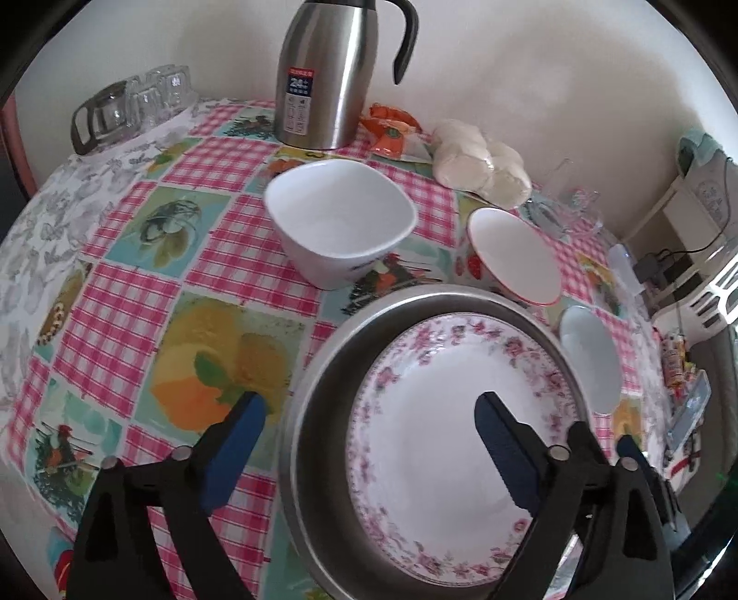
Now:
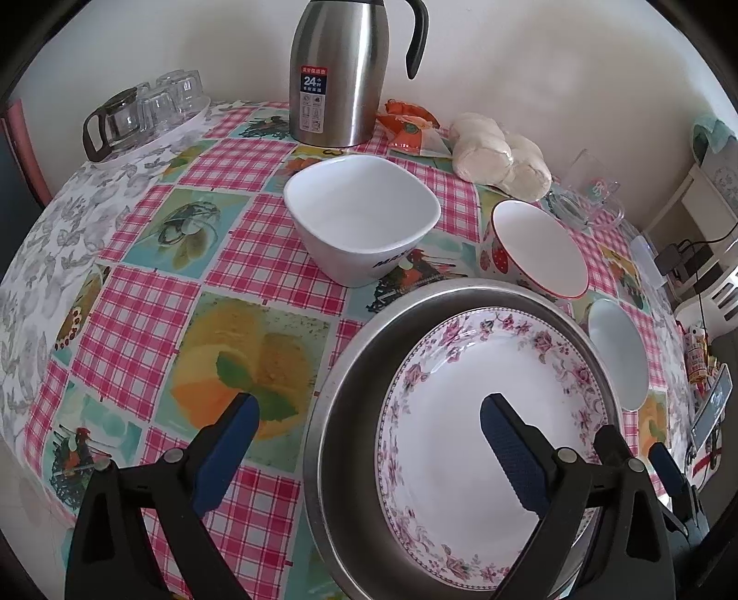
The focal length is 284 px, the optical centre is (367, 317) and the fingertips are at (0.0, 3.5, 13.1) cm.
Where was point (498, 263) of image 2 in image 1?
[472, 269]
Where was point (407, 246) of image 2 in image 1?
[382, 251]
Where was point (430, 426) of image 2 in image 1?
[402, 426]
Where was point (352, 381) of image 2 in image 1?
[325, 381]
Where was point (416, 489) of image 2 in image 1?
[389, 487]
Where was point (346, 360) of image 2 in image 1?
[320, 361]
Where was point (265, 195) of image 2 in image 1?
[246, 195]
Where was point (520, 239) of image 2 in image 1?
[495, 247]
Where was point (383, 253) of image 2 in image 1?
[359, 258]
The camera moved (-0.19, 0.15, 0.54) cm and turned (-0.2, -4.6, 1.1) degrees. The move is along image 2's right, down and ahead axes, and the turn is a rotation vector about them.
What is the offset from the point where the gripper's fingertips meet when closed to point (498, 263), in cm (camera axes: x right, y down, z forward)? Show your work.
Match in image 1: (472, 269)
Lens distortion: small
Corrected for the turn = (472, 269) rotated by (0.2, 4.6, -1.1) degrees = (498, 264)
Disparity in y = 264 − 263 = 1 px, too small to triangulate
Depth ≈ 20.8 cm
Right of the camera ≈ 10.5 cm
Down from the camera ≈ -4.3 cm
From the fingertips = (right, down, depth) − fingertips = (10.5, -4.3, 20.8) − (0.0, 3.5, 13.1) = (10.5, -7.8, 7.7) cm
Is that point where the fingertips would close? no
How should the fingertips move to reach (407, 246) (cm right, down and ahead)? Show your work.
Match in image 1: (382, 251)
Lens distortion: small
Corrected for the turn = (382, 251) rotated by (0.2, 4.6, -1.1) degrees = (404, 249)
Disparity in x = 404 − 407 = -3 px, too small to triangulate
Depth ≈ 18.4 cm
Right of the camera = (x − centre x) × depth / focal length = (407 − 367) × 18.4 / 284 = 2.6 cm
Down from the camera = (y − centre y) × depth / focal length = (246 − 317) × 18.4 / 284 = -4.6 cm
From the fingertips = (right, down, depth) − fingertips = (2.6, -4.6, 18.4) − (0.0, 3.5, 13.1) = (2.6, -8.1, 5.3) cm
Is that point where the fingertips would close? no
